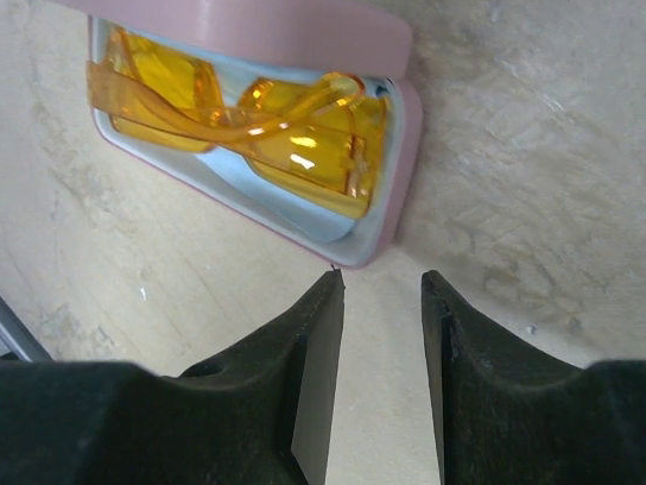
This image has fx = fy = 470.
How far does the case lid sit from the gripper fingertips (cm)?
=> Approx. 9.2 centimetres
Sideways move to line up with the pink-rimmed case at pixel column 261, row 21, please. Measure in cm.
=> Left 2.1 centimetres
